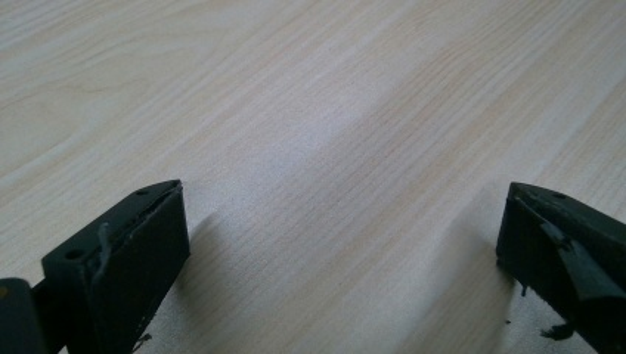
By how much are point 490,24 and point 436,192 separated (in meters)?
0.089

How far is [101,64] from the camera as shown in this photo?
0.441ft

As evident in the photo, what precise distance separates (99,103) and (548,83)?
181 mm

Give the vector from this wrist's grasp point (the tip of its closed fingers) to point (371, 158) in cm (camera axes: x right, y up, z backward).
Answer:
(1.2, 1.4, -0.3)

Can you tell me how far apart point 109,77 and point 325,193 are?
0.335ft

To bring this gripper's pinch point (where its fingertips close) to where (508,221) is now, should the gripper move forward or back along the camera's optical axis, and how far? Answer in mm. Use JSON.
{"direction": "back", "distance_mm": 29}

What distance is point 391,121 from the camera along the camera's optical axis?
123 mm

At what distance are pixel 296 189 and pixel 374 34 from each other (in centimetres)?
8.0

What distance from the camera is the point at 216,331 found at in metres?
0.096

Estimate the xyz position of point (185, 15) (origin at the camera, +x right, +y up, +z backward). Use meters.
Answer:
(-0.059, 0.074, -0.146)

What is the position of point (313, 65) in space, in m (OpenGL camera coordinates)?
(0.000, 0.047, -0.134)

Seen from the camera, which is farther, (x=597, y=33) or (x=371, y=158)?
(x=597, y=33)

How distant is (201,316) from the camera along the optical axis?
0.097 metres

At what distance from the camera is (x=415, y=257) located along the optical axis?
0.103m

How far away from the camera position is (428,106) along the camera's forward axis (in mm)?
125

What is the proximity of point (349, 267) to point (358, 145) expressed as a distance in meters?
0.044

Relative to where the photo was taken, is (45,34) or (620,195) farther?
(45,34)

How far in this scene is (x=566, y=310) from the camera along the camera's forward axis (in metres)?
0.068

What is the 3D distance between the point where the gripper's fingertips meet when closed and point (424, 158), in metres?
0.034

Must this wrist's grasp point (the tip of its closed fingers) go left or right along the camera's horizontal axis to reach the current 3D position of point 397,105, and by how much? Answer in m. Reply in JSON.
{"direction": "right", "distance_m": 0.024}

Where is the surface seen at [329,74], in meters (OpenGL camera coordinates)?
(0.007, 0.042, -0.132)

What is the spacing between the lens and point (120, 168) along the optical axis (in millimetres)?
115

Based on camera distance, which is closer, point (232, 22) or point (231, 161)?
point (231, 161)

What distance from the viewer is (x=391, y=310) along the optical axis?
9.8 centimetres

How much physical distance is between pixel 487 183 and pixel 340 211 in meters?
0.054
